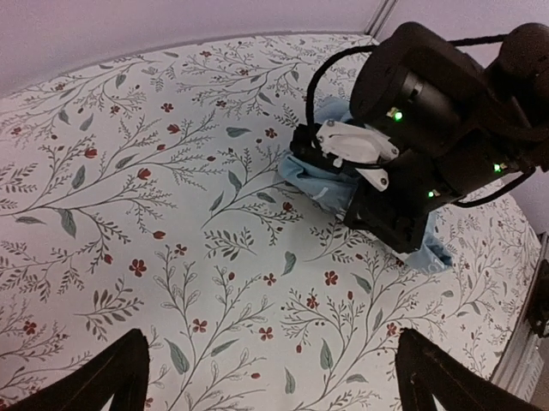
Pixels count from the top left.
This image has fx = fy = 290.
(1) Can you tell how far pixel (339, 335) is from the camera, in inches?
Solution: 10.8in.
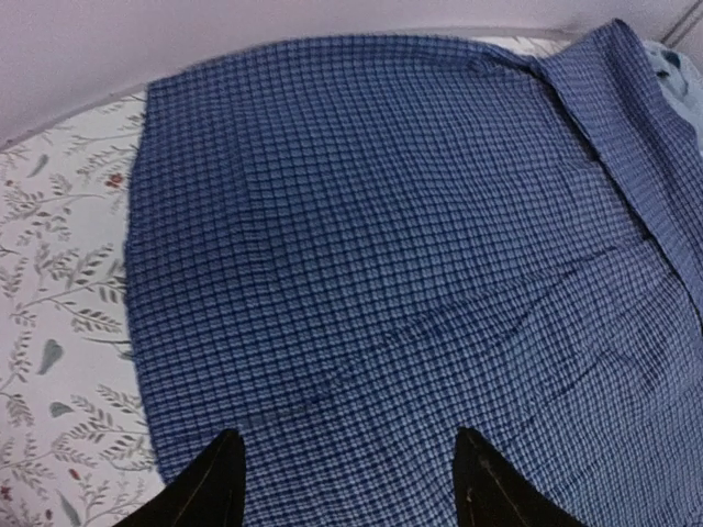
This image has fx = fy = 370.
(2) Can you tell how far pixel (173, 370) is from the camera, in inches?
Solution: 8.5in.
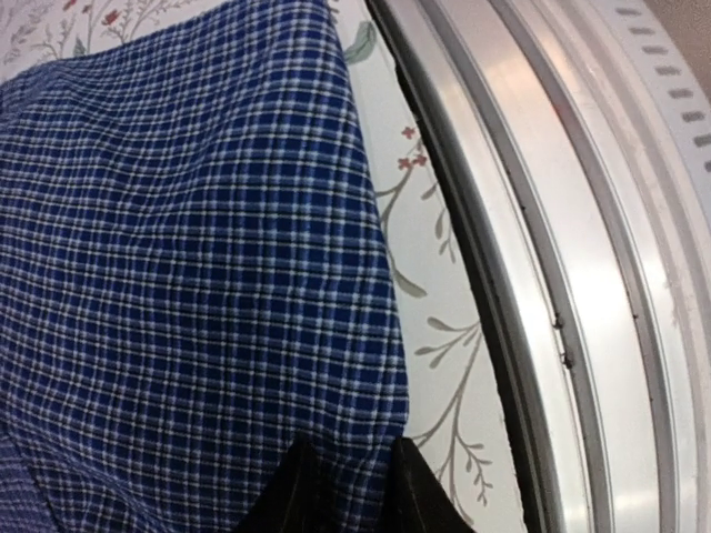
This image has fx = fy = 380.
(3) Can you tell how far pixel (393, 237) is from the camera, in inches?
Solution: 4.2in.
